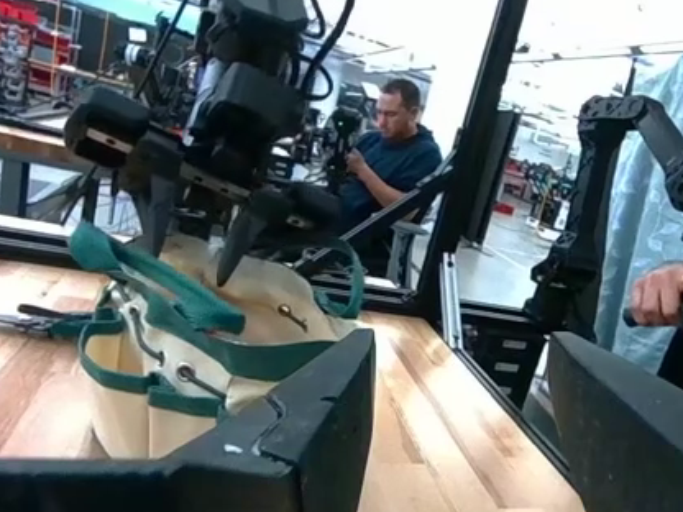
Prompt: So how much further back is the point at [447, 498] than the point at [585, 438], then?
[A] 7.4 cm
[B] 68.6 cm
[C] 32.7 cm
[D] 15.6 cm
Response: C

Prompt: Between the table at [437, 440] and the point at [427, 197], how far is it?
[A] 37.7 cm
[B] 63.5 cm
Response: A

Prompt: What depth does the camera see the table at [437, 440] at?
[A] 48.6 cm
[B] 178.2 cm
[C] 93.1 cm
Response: A

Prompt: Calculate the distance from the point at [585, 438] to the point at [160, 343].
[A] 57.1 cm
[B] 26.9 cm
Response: B

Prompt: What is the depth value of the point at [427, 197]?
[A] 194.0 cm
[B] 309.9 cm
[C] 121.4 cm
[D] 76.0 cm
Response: D

